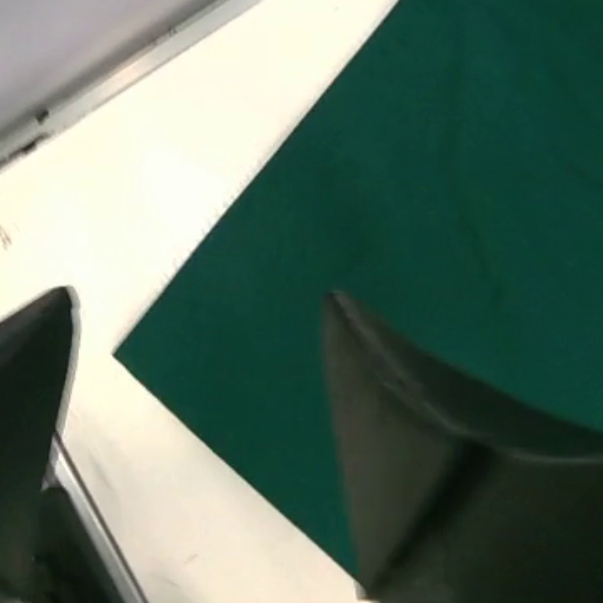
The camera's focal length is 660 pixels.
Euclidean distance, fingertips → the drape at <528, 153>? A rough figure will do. 8 in
